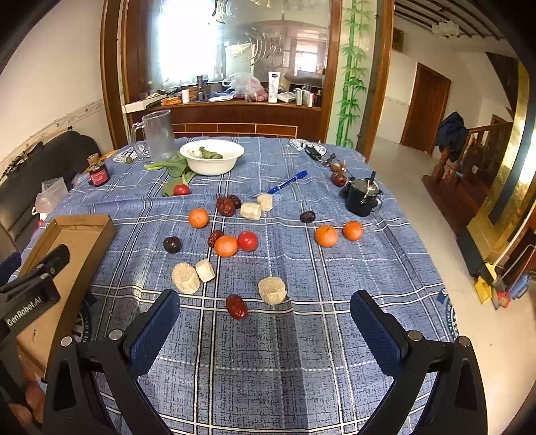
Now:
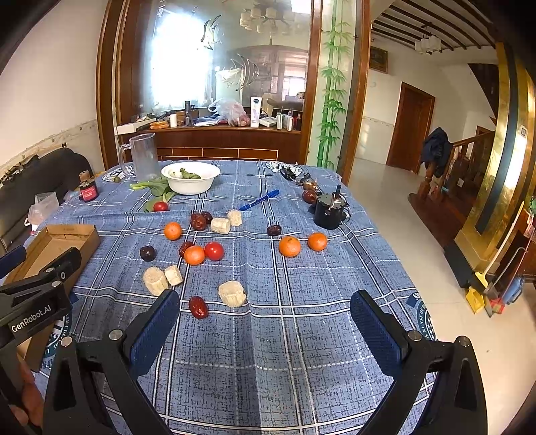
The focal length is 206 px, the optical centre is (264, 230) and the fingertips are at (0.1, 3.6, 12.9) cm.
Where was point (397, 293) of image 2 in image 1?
[428, 289]
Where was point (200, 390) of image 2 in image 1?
[245, 397]
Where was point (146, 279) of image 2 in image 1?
[175, 278]
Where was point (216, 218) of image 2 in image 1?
[245, 203]
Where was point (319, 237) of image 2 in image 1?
[355, 226]
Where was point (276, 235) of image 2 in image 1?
[310, 222]
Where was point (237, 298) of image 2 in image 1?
[279, 296]
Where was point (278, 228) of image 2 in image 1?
[312, 214]
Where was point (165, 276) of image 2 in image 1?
[197, 273]
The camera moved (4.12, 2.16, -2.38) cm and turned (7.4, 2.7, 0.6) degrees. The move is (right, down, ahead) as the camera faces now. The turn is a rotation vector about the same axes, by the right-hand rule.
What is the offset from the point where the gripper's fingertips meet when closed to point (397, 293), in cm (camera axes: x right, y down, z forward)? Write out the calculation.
Match in image 1: (428, 289)
Lens distortion: too large to triangulate
Depth ≈ 25.3 cm
Right of the camera ≈ 19.9 cm
Down from the camera ≈ 9.5 cm
Offset = (right, down, depth) - fingertips = (19.9, 9.5, 25.3) - (0.1, 3.6, 12.9) = (19.8, 5.9, 12.4) cm
Is that point where the fingertips would close? no
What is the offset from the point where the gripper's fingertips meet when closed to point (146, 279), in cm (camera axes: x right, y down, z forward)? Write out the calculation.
Match in image 1: (175, 278)
Lens distortion: too large to triangulate
Depth ≈ 23.7 cm
Right of the camera ≈ -15.9 cm
Down from the camera ≈ 6.5 cm
Offset = (right, down, depth) - fingertips = (-15.9, 6.5, 23.7) - (0.1, 3.6, 12.9) = (-16.0, 2.9, 10.8) cm
Is that point where the fingertips would close? no
